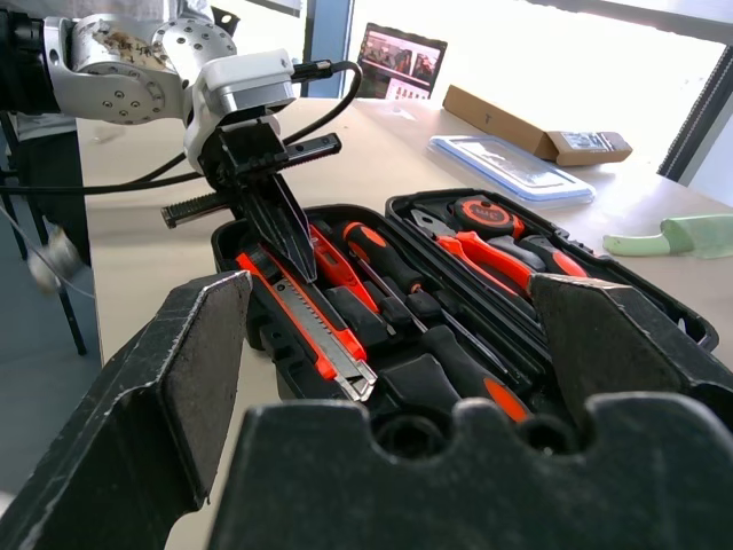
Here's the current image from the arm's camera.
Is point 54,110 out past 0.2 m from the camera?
Yes.
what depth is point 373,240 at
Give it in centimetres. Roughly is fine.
33 cm, roughly.
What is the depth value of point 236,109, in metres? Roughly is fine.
0.23 m.
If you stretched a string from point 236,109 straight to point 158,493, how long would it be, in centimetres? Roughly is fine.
Looks like 20 cm.
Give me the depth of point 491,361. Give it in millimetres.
It's roughly 252 mm from the lens.
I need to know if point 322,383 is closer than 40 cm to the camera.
Yes.
